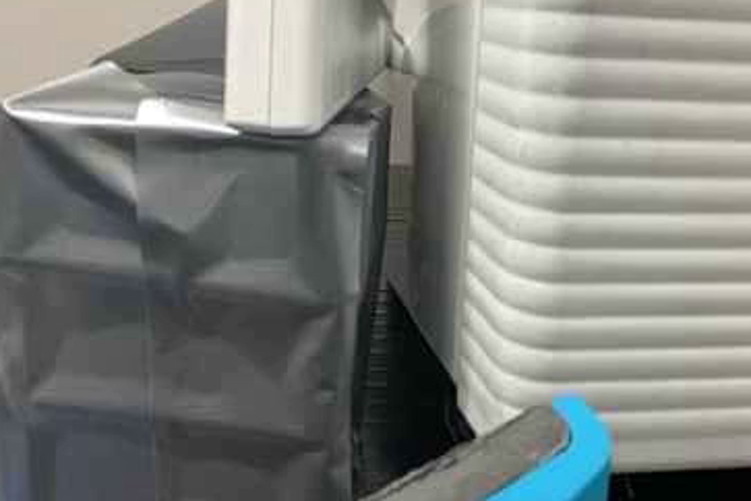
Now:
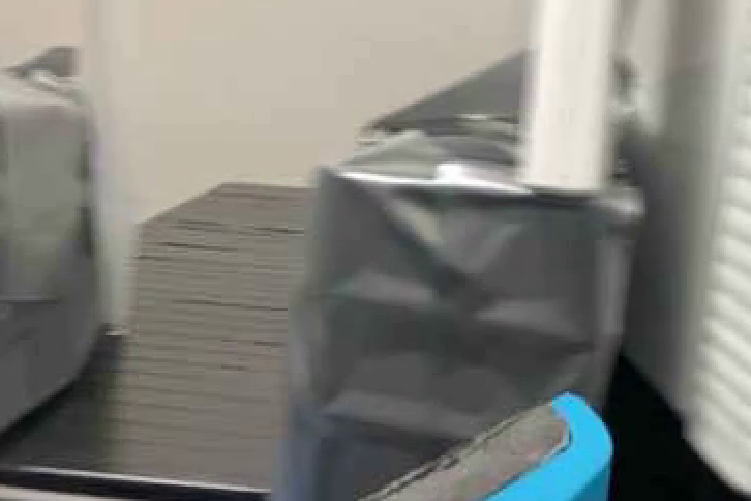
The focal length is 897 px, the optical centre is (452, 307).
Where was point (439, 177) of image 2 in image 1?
[137, 116]
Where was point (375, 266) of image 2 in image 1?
[69, 224]
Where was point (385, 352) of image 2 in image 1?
[95, 327]
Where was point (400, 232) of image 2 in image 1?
[95, 184]
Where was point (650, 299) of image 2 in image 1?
[427, 257]
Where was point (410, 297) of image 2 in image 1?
[116, 260]
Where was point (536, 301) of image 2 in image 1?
[265, 260]
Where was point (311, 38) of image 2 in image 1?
out of view
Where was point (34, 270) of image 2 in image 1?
out of view
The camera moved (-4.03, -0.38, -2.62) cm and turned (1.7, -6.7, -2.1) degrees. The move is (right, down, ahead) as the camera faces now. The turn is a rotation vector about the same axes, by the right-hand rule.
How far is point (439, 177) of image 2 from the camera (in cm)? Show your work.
Same point in image 1: (137, 116)
Lens distortion: small
Without the rotation = (137, 116) rotated by (-1.7, 6.7, 2.1) degrees = (258, 140)
Parallax in x = 258 - 439 = -181 px
Pixels from centre = 258 - 452 = -194 px
Depth = (focal length * move right - pixels from centre * move ahead) / parallax = (897 * (-4.03) - (-194) * (-2.62)) / (-181) = (-3614.91 - 508.28) / (-181) = -4123.19 / (-181) = 22.8 cm
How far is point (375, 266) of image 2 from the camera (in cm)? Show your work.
Same point in image 1: (69, 224)
Lens distortion: small
Without the rotation = (69, 224) rotated by (-1.7, 6.7, 2.1) degrees = (191, 242)
Parallax in x = 191 - 375 = -184 px
Pixels from centre = 191 - 452 = -261 px
Depth = (focal length * move right - pixels from centre * move ahead) / parallax = (897 * (-4.03) - (-261) * (-2.62)) / (-184) = (-3614.91 - 683.82) / (-184) = -4298.73 / (-184) = 23.4 cm
